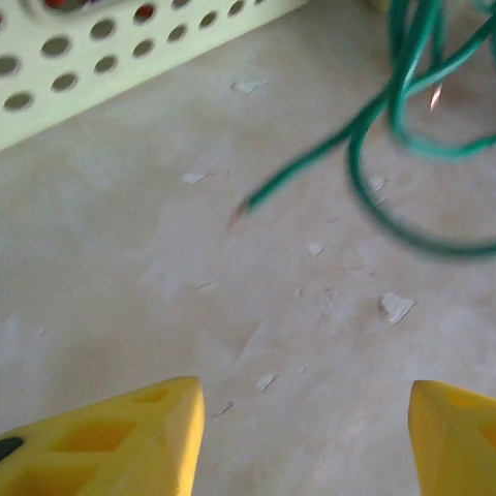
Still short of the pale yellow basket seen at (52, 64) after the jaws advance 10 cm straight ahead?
no

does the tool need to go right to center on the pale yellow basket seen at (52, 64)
no

